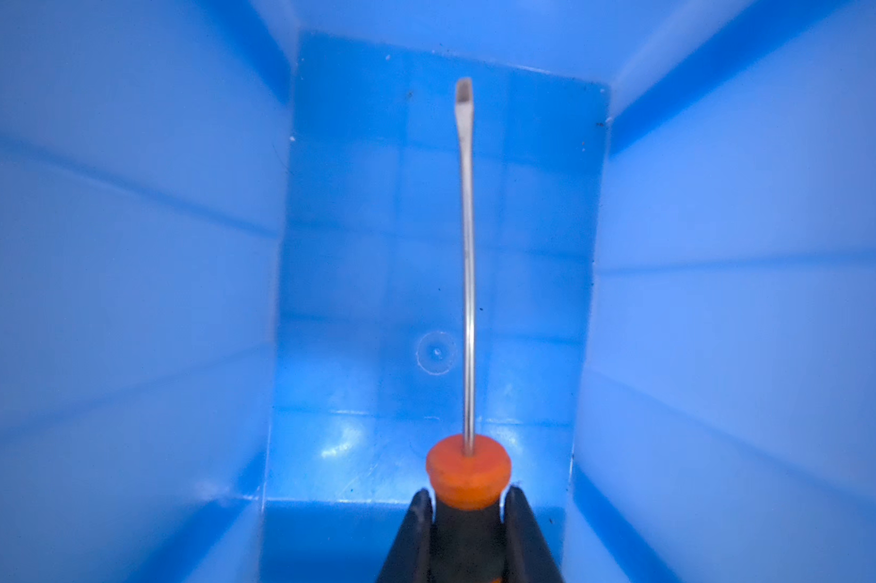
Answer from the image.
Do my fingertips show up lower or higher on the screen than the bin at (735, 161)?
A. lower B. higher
A. lower
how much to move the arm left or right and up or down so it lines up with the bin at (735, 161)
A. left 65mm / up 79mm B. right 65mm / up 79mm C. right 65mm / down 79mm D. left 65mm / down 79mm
B. right 65mm / up 79mm
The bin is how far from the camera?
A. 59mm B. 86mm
B. 86mm
